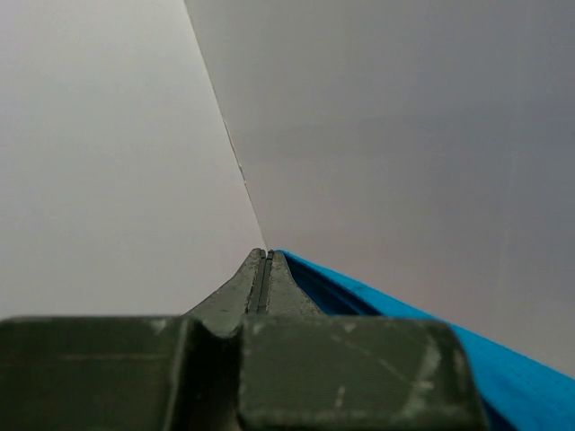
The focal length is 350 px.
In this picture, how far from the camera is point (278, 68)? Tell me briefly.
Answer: Close to 463 millimeters.
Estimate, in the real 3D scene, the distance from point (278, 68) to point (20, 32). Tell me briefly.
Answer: 277 millimeters or so.
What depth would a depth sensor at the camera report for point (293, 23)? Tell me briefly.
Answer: About 428 millimeters from the camera.
